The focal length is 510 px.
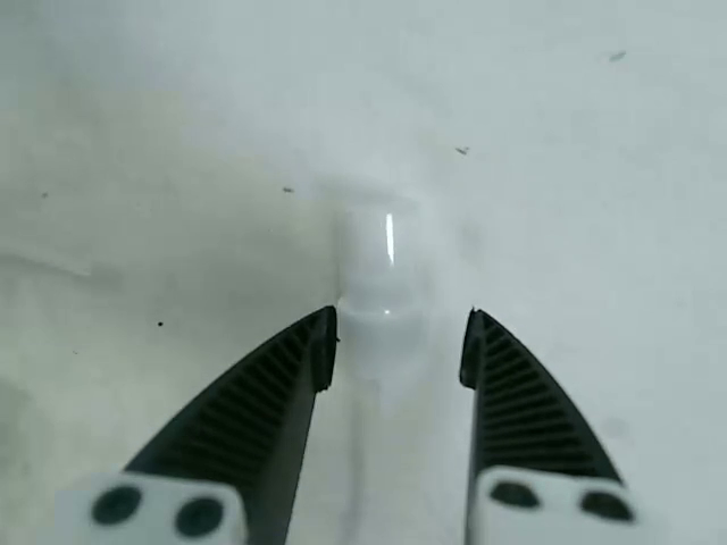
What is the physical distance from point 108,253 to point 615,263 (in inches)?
5.58

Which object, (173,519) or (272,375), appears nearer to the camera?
(173,519)

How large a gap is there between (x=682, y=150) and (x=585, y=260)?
0.036 metres

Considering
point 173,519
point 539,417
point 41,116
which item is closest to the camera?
point 173,519

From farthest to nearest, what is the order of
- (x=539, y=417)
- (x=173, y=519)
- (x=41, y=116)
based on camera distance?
1. (x=41, y=116)
2. (x=539, y=417)
3. (x=173, y=519)

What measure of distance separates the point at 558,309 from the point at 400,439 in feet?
0.212

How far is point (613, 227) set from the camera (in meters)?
0.139

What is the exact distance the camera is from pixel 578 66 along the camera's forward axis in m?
0.125

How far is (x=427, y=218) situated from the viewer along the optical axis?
13.8cm

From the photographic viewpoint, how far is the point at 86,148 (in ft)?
0.440

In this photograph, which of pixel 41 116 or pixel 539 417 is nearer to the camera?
pixel 539 417

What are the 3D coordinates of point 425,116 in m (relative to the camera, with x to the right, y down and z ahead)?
(0.013, -0.040, 0.129)

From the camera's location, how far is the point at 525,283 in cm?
14.5

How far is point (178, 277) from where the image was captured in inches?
5.78

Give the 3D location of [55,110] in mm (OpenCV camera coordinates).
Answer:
(-81, -41, 130)

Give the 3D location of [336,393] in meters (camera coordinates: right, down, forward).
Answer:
(-0.011, 0.037, 0.159)

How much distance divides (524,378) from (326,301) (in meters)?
0.063

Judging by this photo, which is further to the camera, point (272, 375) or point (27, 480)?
point (27, 480)

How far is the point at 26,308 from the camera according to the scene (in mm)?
151

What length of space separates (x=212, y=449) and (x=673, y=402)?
0.140 m

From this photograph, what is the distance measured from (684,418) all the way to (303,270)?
12.7cm

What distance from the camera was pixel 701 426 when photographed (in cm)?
16.2

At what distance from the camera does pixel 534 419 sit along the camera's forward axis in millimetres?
95
